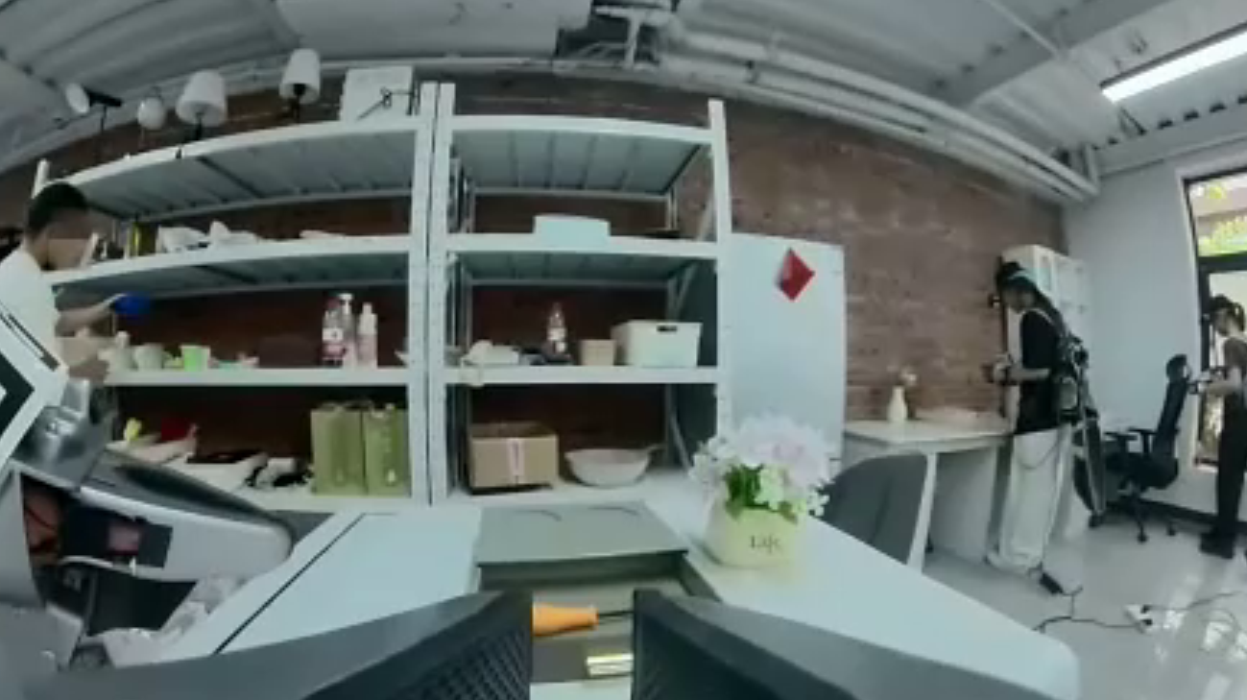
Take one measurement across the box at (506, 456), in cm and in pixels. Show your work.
Real span: about 28.5 cm
Edges: (467, 456), (557, 456)
Apparent span = 557 - 467 = 90 px
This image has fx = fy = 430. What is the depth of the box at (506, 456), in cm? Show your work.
Depth = focal length * real span / apparent span = 430 * 28.5 / 90 = 136.2 cm
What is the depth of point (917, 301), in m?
2.238
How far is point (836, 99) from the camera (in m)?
1.867
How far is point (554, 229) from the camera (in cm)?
133.2
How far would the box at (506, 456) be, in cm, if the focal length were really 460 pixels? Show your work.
Depth = focal length * real span / apparent span = 460 * 28.5 / 90 = 145.7 cm
